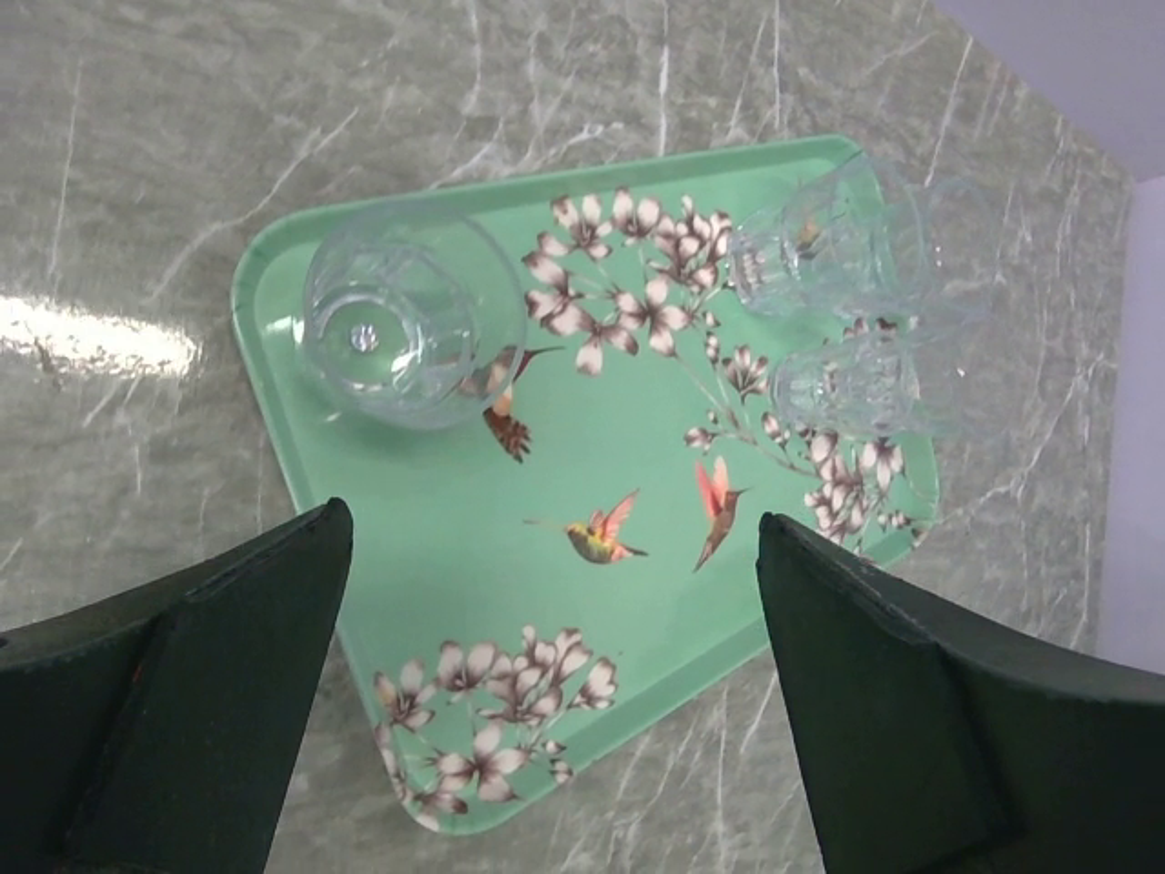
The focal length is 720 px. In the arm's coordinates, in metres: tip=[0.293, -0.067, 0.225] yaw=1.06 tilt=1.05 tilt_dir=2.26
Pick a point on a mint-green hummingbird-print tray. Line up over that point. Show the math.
Mint-green hummingbird-print tray: pixel (516, 647)
Spot straight below the gripper: (321, 501)
Offset right in the picture ≈ 0.102 m
Offset up in the picture ≈ -0.077 m
Picture right, in the arm's axes = (cos(yaw), sin(yaw)) = (cos(1.06), sin(1.06)) = (0.489, 0.872)
Picture up, in the arm's axes = (-sin(yaw), cos(yaw)) = (-0.872, 0.489)
Move = offset right × picture right + offset up × picture up = 0.102 × (0.489, 0.872) + (-0.077) × (-0.872, 0.489) = (0.117, 0.051) m
New position = tip + move = (0.293, -0.067) + (0.117, 0.051) = (0.410, -0.016) m
Length of the move = √(0.117² + 0.051²) = 0.128 m
Lined up to begin with (within 0.02 m)? 0.128 ≥ 0.02, so no
